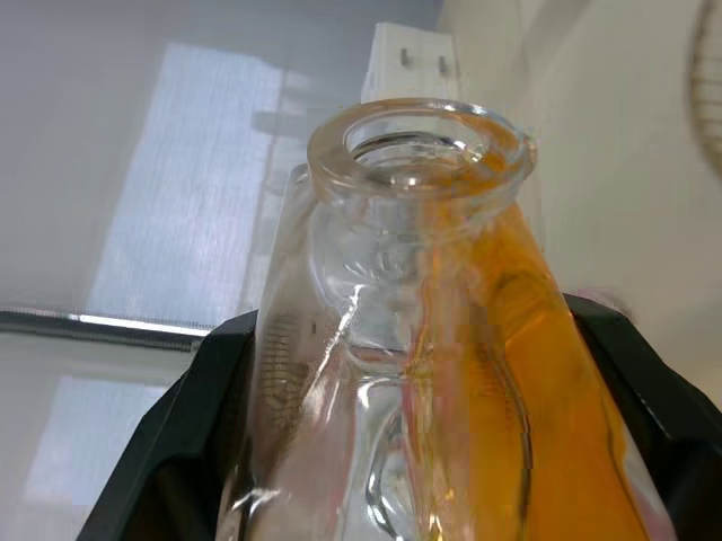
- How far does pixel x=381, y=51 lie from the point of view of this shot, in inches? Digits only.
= 21.5
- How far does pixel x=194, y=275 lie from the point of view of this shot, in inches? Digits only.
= 30.1
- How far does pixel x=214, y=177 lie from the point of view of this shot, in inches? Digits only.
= 32.0
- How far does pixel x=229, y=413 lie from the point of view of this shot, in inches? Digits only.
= 2.6
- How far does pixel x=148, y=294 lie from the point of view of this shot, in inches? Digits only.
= 29.4
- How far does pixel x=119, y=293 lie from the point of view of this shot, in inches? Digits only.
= 29.2
